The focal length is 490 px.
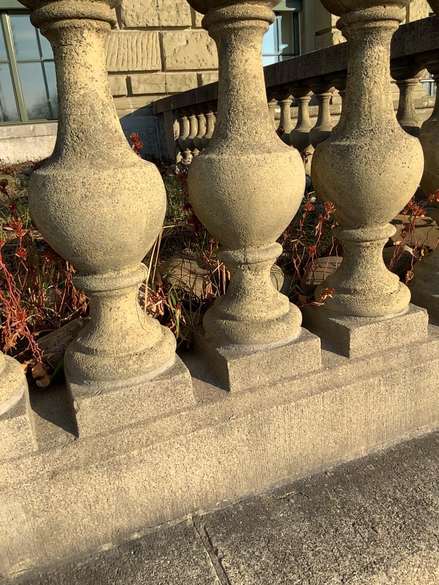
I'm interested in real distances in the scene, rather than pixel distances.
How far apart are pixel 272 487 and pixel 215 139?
0.63 metres

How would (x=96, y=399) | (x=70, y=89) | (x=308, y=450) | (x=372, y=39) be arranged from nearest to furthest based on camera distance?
(x=70, y=89) → (x=96, y=399) → (x=372, y=39) → (x=308, y=450)

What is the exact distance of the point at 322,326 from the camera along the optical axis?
0.99 meters

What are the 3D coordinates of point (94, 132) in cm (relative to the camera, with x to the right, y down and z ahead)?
(-18, -22, 69)

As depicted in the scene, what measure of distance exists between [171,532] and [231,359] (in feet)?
0.99

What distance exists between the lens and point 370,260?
0.97m

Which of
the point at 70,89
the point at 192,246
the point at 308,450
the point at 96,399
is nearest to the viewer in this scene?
the point at 70,89

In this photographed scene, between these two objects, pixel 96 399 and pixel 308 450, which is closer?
pixel 96 399

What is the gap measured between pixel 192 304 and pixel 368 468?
471mm

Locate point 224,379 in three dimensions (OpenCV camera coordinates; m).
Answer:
(0.01, 0.17, 0.87)

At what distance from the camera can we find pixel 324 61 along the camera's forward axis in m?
3.03

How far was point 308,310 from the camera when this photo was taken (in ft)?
3.34

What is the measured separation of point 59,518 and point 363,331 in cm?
63

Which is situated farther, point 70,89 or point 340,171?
point 340,171

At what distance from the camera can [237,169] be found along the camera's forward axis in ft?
2.50

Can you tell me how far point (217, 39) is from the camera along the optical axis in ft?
2.48

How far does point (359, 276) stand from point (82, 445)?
60 centimetres

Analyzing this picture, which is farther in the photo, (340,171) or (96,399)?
(340,171)

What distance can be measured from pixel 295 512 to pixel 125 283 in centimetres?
49

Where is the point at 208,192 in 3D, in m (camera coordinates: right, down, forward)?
(-0.02, -0.15, 0.80)

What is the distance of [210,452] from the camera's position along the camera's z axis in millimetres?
831

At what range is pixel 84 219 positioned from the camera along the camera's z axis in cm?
68

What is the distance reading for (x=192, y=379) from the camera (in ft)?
2.83
